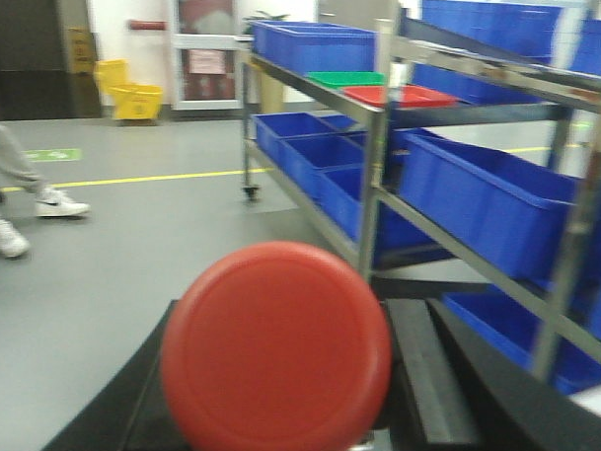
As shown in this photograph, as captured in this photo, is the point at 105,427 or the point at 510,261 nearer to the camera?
the point at 105,427

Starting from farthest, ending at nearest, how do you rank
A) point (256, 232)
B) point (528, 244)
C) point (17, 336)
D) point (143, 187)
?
1. point (143, 187)
2. point (256, 232)
3. point (17, 336)
4. point (528, 244)

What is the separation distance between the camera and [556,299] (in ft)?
2.953

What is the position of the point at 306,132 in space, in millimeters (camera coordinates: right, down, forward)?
(35, -542, 2831)

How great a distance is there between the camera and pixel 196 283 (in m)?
0.089

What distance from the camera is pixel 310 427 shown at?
0.078m

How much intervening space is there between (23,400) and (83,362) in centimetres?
20.4

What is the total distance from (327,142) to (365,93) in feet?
2.801

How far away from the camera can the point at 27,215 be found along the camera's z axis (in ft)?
8.653

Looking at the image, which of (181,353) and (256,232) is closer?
(181,353)

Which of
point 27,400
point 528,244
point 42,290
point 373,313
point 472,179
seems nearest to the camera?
point 373,313

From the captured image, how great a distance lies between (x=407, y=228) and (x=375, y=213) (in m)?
0.227

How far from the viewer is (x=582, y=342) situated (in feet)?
2.792

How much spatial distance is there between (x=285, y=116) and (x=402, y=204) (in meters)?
1.608

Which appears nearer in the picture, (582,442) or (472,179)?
(582,442)

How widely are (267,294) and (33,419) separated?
1.657m

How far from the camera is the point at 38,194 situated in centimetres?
257.0

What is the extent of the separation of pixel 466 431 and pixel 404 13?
1314 millimetres

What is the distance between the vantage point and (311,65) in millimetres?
2081

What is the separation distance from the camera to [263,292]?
87 mm

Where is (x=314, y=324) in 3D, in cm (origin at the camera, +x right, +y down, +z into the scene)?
(0.2, 1.7, 8.5)

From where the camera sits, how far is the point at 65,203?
260.0 cm

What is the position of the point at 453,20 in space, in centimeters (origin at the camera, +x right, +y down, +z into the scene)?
(54.3, -73.0, 171.4)
